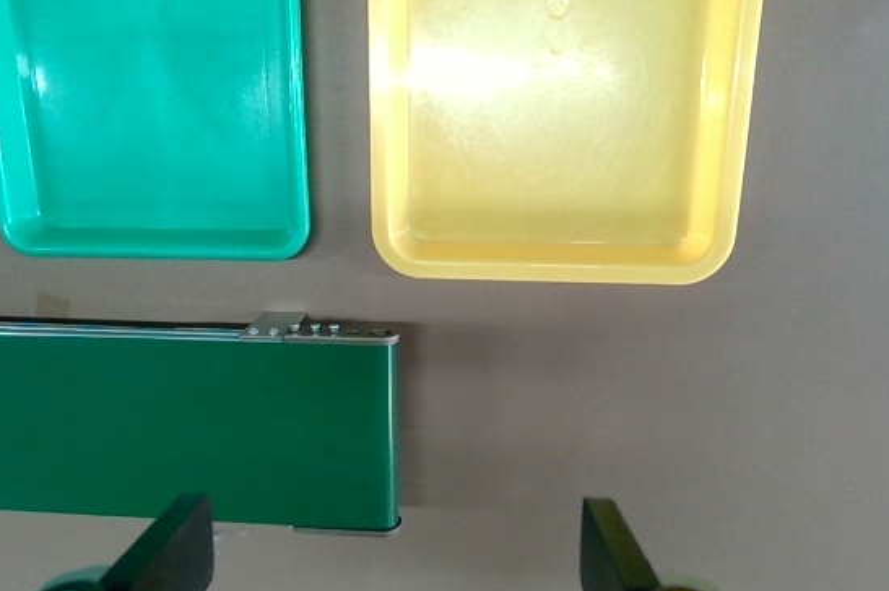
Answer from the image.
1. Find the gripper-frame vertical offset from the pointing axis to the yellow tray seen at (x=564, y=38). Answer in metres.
It's 0.203 metres up.
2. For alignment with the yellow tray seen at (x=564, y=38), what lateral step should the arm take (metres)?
Close to 0.100 metres to the right.
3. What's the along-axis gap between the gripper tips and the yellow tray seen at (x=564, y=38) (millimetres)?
312 millimetres from the fingertips.
